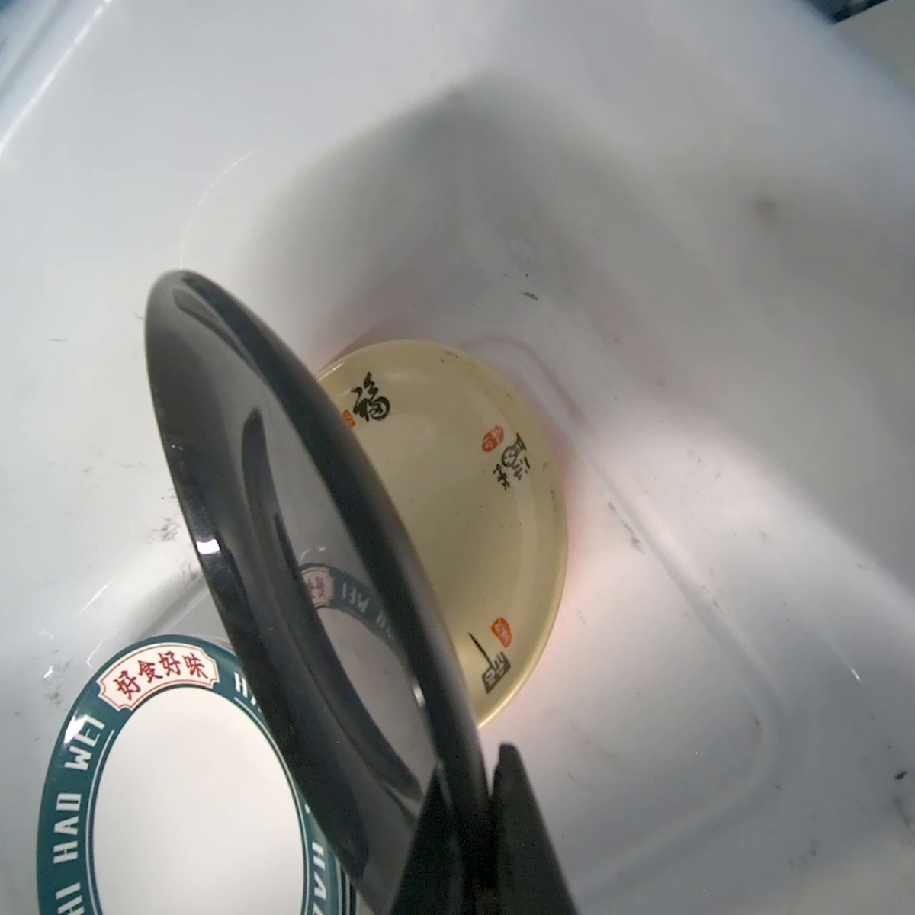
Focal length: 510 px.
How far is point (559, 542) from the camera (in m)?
0.172
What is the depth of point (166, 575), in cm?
27.5
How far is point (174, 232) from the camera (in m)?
0.159
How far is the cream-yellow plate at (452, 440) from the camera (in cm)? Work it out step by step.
Physical span ≈ 12.3 cm
Edge pixels: (401, 340), (542, 647)
Apparent span = √((542 - 401)² + (647 - 340)²) = 338 px
Depth = focal length · physical span / apparent span = 510 · 12.3 / 338 = 18.6 cm
